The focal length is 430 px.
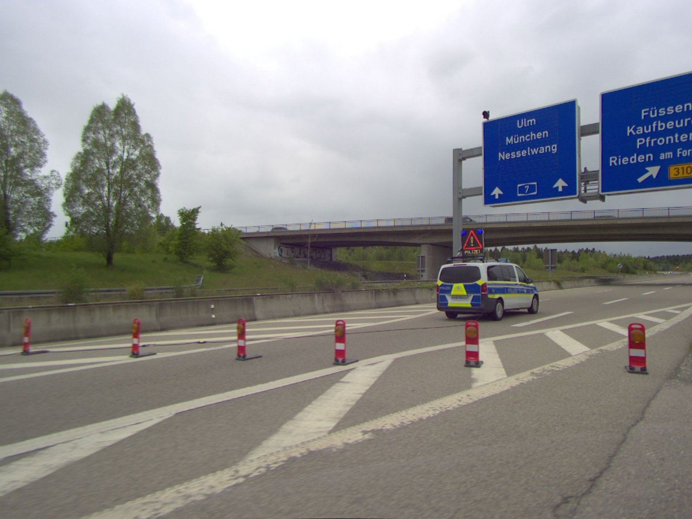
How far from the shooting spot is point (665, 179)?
64.9 feet

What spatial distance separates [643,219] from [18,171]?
62.7 meters

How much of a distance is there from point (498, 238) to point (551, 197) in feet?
119

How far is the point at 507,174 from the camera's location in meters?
25.0

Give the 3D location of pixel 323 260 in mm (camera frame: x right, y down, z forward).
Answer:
(-3997, 175, 76797)

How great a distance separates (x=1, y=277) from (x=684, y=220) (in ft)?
213

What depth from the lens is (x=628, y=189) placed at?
2103 centimetres

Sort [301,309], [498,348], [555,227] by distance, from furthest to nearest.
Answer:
[555,227] → [301,309] → [498,348]

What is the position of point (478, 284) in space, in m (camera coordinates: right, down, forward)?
(4.20, 0.76, 13.55)

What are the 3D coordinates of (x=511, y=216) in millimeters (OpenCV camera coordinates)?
(21509, -5320, 55279)

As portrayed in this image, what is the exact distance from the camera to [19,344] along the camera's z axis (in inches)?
394

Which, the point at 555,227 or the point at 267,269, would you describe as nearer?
the point at 267,269

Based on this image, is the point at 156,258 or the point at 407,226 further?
the point at 407,226

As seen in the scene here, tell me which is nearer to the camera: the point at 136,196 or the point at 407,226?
the point at 136,196

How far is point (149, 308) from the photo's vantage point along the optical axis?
12.6m

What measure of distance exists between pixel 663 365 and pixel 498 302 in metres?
6.98

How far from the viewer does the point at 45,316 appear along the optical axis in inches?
418

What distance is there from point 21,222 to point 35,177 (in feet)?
11.8

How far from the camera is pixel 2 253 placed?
30339 mm

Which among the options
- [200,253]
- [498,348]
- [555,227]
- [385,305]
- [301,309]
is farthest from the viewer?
[555,227]

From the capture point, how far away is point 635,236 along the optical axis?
56460 millimetres

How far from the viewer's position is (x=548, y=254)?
1716 inches

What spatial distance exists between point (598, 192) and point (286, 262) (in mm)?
49229
